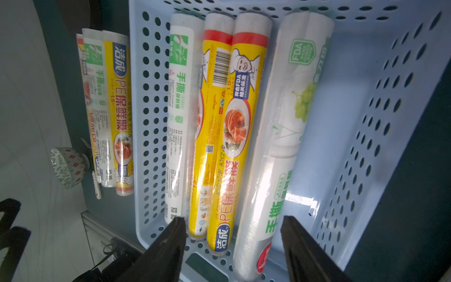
With equal real widths, which would appear narrower in the image: the long white roll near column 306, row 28 or the patterned cup? Return JSON. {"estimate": "the patterned cup"}
After rotating the image 360 degrees, is the patterned cup on the left or right of the long white roll? Return JSON. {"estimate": "left"}
If you rotated the image a half turn, which side of the patterned cup would the long white roll be on, left or right? Return JSON. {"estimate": "left"}
If the photo is trimmed a little at a time from the top, which of the patterned cup or the long white roll gets cut off first? Return JSON. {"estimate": "the long white roll"}
A gripper starting at the camera moves straight at a fixed speed. Which of the patterned cup or the long white roll takes more time to reach? Return JSON. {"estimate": "the patterned cup"}
